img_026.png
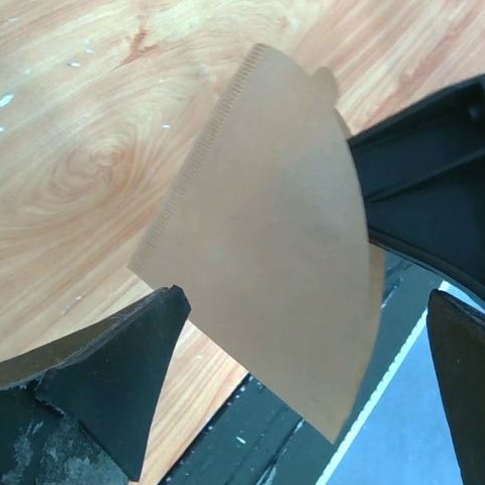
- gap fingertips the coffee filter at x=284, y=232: 0.9 inches.
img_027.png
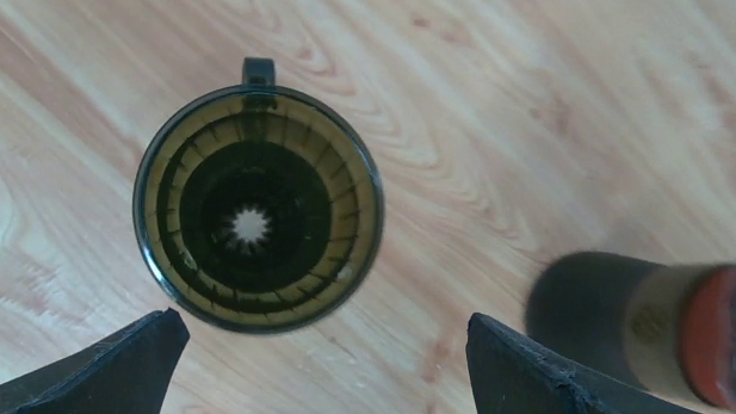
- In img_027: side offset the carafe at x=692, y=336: Right: 6.5 inches.
